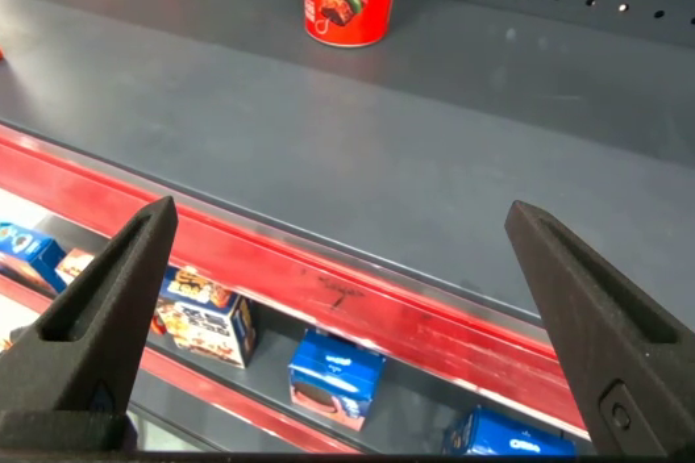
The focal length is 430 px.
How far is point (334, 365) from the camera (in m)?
0.449
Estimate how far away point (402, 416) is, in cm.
52.7
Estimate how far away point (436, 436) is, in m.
0.513
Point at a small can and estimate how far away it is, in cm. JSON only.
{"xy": [346, 13], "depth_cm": 29.9}
